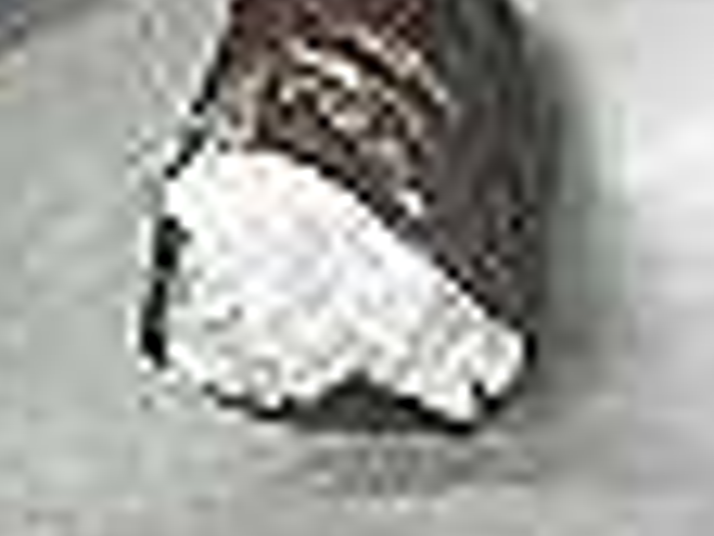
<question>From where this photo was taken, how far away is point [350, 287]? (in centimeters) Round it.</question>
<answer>Around 77 cm.</answer>
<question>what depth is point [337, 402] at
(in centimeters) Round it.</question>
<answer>Somewhere near 90 cm.</answer>
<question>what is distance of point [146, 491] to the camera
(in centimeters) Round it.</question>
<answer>I'd say 109 cm.</answer>
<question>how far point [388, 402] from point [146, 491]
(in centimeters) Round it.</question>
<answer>About 31 cm apart.</answer>
